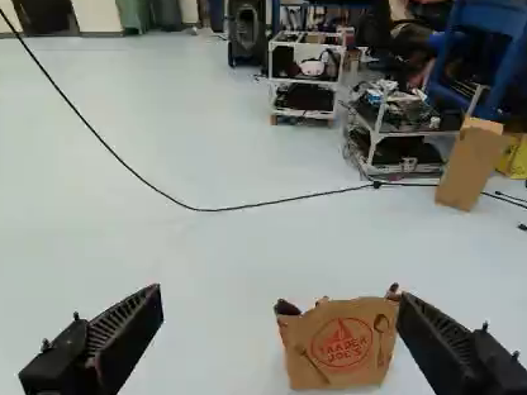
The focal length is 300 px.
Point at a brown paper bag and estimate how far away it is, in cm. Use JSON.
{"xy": [338, 343], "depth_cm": 87.3}
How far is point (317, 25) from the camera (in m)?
3.82
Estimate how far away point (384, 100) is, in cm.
170.3
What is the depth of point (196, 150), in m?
2.13
